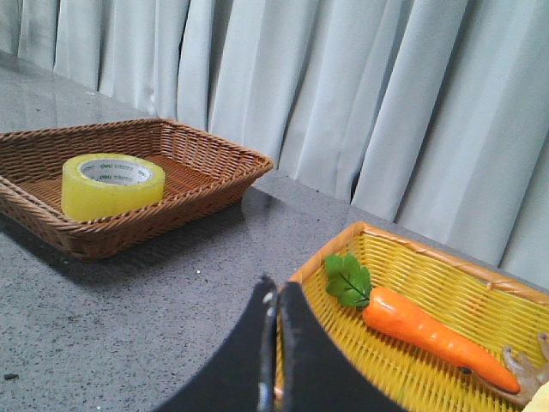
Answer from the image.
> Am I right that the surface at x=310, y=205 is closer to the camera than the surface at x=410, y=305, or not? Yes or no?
No.
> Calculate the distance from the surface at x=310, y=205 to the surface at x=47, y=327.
~42.4 centimetres
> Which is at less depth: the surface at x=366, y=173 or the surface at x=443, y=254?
The surface at x=443, y=254 is closer.
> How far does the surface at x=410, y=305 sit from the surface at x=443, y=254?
Approximately 9.5 centimetres.
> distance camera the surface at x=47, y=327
Roughly 33.9 centimetres from the viewpoint.
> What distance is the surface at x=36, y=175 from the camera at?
That's 53.5 centimetres.
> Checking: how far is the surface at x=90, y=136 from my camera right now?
Around 59.7 centimetres.
